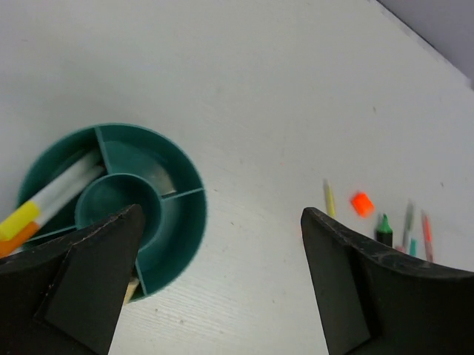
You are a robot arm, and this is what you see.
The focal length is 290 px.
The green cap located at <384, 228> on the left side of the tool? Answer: No
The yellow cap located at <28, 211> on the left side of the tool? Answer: Yes
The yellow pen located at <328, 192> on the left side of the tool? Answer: No
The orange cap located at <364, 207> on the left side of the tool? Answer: No
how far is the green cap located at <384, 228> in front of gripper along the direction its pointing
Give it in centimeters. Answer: 15.1
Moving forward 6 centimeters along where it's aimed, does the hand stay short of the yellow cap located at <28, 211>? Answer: No
